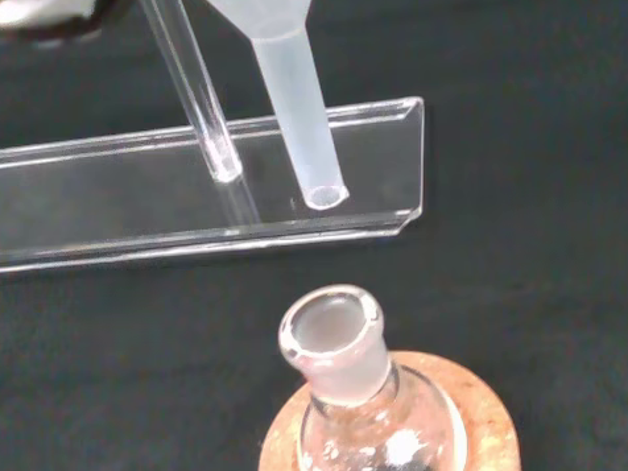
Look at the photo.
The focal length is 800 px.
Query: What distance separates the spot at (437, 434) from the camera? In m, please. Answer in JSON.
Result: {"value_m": 0.226}
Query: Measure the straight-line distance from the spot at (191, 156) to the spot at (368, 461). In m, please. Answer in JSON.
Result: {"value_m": 0.254}
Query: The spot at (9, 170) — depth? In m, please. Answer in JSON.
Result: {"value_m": 0.467}
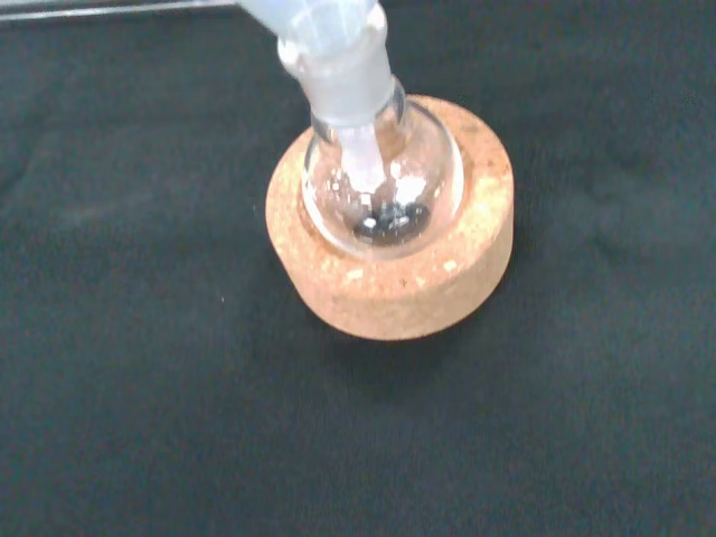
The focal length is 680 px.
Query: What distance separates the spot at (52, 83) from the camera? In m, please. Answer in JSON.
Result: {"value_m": 0.321}
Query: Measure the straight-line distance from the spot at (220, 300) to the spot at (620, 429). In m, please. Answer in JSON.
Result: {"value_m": 0.135}
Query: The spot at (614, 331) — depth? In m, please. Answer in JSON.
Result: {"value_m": 0.208}
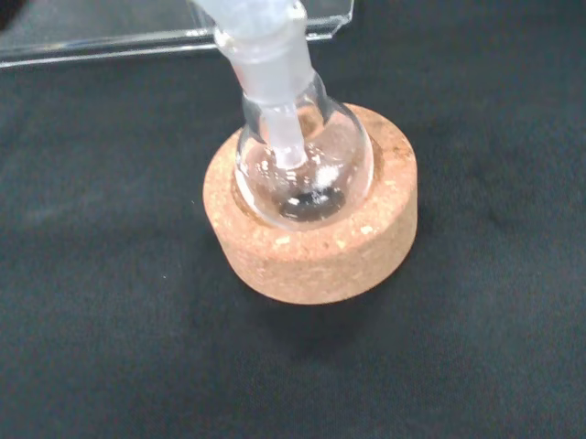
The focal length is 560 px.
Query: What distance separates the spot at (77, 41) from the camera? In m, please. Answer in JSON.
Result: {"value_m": 0.345}
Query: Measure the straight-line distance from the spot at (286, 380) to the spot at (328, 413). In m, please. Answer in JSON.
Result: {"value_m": 0.018}
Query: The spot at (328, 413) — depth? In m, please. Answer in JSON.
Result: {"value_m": 0.176}
